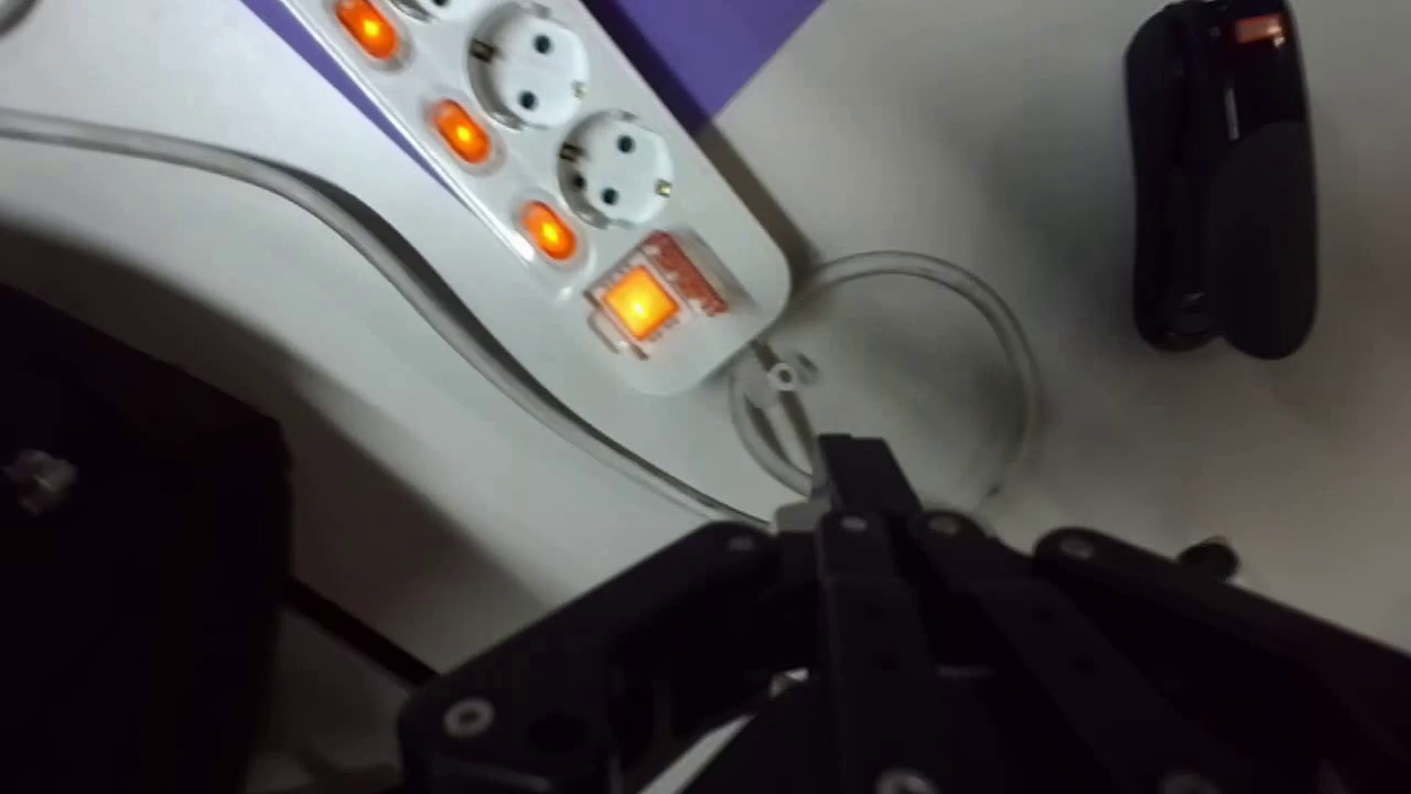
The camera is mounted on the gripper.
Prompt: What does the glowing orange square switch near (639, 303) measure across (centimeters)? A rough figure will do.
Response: I'd estimate 2 cm.

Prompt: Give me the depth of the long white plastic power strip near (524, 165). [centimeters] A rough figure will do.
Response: I'd estimate 27 cm.

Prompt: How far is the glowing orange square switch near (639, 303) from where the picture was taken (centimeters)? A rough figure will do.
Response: I'd say 29 cm.

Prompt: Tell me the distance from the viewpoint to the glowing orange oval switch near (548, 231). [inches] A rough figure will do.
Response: Its depth is about 11 in.

